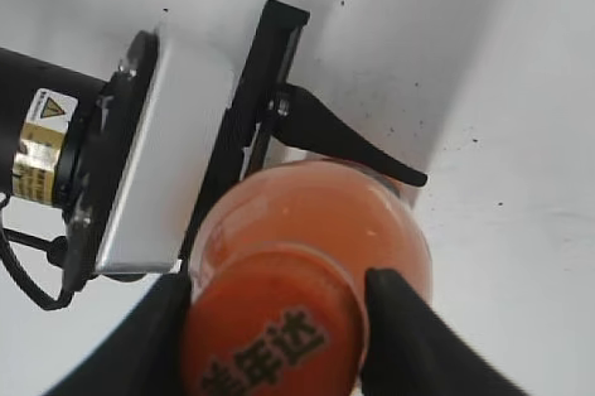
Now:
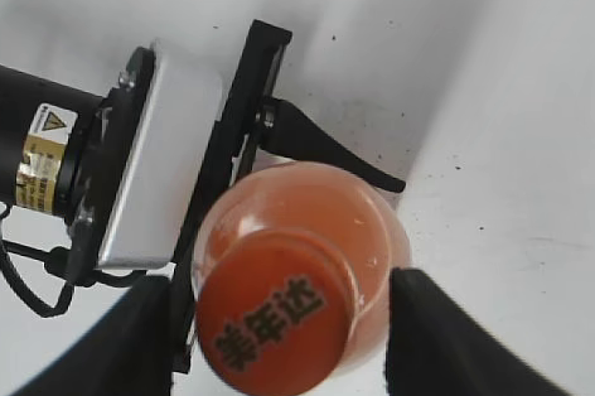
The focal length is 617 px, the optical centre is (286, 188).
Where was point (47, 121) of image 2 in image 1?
[45, 108]
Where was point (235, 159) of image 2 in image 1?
[246, 149]
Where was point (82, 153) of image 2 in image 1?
[82, 143]
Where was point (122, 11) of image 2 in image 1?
out of view
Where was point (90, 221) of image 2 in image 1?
[87, 222]
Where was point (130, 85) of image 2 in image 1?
[131, 73]
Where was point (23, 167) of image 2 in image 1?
[19, 156]
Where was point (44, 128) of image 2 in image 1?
[42, 115]
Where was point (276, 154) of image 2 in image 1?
[290, 145]
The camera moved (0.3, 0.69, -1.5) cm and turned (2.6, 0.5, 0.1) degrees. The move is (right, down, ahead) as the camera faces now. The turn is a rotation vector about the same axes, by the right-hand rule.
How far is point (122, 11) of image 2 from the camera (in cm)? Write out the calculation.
Same point in image 1: out of view, so can't triangulate
Estimated depth: about 35.9 cm
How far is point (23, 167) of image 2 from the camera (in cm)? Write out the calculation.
Same point in image 1: (19, 156)
Lens distortion: small
With the camera's turn undone = (19, 156) rotated by (-2.6, -0.5, -0.1) degrees = (13, 184)
Parallax in y = 184 - 167 = 17 px
Pixels from centre = 184 - 188 = -4 px
Depth = (focal length * move down - pixels from centre * move ahead) / parallax = (617 * 0.69 - (-4) * (-1.5)) / 17 = (425.73 - 6) / 17 = 419.73 / 17 = 24.7 cm
